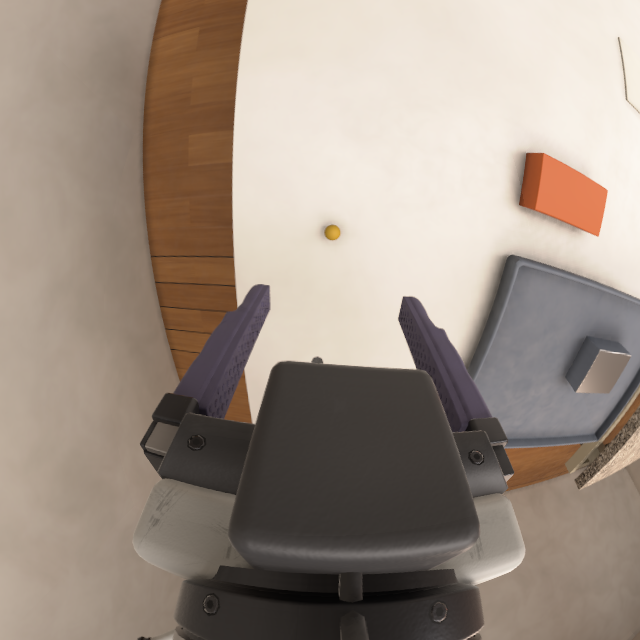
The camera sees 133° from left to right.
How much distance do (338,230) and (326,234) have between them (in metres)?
0.015

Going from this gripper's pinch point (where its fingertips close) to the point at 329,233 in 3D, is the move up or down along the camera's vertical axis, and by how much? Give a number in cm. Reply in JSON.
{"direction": "up", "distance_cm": 9.3}

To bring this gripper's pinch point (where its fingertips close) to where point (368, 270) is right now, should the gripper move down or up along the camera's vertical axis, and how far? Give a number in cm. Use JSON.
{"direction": "up", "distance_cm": 5.5}

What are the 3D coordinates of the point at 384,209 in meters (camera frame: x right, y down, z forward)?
(0.080, -0.138, 0.317)

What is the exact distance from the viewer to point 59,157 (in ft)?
1.579

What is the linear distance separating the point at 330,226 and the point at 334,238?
0.051ft

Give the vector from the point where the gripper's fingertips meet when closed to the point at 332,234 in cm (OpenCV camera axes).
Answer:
(0.5, -9.1, 15.0)

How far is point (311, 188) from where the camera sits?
30.9 cm

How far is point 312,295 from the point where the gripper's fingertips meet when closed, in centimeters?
21.5

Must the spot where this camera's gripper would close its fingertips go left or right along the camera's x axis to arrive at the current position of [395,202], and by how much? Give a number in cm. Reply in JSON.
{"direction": "right", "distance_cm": 8.4}

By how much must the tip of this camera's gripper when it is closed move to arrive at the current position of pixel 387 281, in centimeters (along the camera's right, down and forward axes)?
(8.2, -4.2, 19.7)

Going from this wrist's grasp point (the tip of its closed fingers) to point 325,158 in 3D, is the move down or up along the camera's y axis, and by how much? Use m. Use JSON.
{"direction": "up", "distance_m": 0.182}

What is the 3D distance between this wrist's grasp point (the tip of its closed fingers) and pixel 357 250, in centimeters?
19.9

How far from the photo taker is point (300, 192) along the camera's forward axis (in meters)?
0.312

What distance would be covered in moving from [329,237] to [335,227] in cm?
1.4

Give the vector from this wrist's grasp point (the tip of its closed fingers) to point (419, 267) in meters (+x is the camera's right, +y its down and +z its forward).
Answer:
(0.125, -0.060, 0.184)

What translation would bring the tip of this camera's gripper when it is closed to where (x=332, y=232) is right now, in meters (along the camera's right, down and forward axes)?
(0.005, -0.093, 0.149)

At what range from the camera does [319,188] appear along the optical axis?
0.309 m

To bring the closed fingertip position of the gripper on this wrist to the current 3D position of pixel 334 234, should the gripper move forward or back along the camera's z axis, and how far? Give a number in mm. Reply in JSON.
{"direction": "forward", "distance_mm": 150}

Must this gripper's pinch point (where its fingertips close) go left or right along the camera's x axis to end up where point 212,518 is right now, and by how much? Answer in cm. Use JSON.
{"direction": "left", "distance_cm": 3.0}
